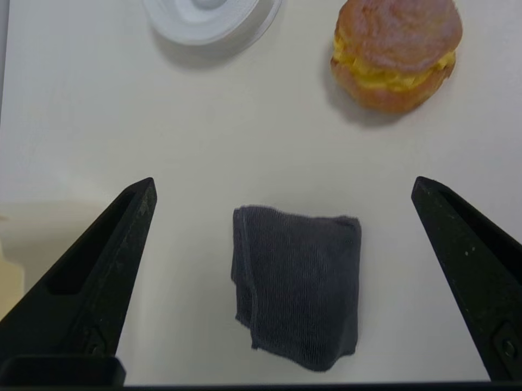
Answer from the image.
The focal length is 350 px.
Q1. How wide is the cloth where the fingers would close on it?
A: 126 mm B: 87 mm C: 60 mm D: 42 mm
A1. B

Q2. Quick one: depth of the cloth?
A: 52 mm B: 227 mm C: 25 mm D: 109 mm
A2. B

